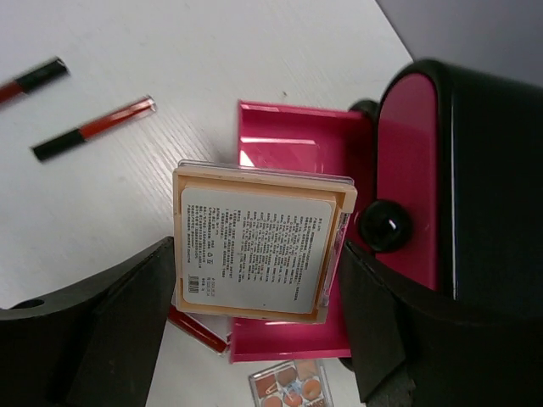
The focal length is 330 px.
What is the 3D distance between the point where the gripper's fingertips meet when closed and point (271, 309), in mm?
30

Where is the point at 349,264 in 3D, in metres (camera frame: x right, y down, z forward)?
(0.030, 0.021, 0.126)

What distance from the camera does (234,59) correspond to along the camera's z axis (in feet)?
1.075

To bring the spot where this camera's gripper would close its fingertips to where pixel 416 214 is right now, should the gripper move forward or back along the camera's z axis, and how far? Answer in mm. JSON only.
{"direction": "forward", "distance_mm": 28}

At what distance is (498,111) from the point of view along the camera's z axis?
17.6 cm

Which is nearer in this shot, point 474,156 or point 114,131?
point 474,156

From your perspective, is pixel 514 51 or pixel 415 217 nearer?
pixel 415 217

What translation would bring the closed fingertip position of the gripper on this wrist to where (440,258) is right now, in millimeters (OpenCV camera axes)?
(88, 8, 11)

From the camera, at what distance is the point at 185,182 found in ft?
0.417

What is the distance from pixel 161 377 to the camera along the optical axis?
283 millimetres

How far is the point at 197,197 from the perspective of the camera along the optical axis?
12.7 centimetres

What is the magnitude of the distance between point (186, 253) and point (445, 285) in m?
0.122

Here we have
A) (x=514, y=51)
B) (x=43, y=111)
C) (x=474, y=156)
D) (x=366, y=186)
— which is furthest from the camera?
(x=514, y=51)

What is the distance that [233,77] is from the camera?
326mm

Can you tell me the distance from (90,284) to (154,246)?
1.63 inches

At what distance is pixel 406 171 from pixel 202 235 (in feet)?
0.396

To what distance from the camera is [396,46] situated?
0.386 m

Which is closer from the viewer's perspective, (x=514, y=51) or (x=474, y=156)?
(x=474, y=156)

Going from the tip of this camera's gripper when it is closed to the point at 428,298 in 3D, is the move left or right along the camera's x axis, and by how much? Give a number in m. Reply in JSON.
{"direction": "right", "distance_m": 0.045}

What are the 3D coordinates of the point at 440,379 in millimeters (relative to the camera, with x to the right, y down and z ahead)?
(32, 32, 62)

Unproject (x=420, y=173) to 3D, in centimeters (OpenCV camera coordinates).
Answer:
(7.9, -1.9, 17.7)

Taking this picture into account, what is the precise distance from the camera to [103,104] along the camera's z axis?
288 mm

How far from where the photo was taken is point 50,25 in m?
0.281

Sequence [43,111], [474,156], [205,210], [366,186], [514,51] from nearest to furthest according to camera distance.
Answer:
[205,210]
[474,156]
[366,186]
[43,111]
[514,51]

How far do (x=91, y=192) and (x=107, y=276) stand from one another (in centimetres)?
21.4

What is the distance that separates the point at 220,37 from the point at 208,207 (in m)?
0.259

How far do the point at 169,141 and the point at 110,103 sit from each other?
5.9 cm
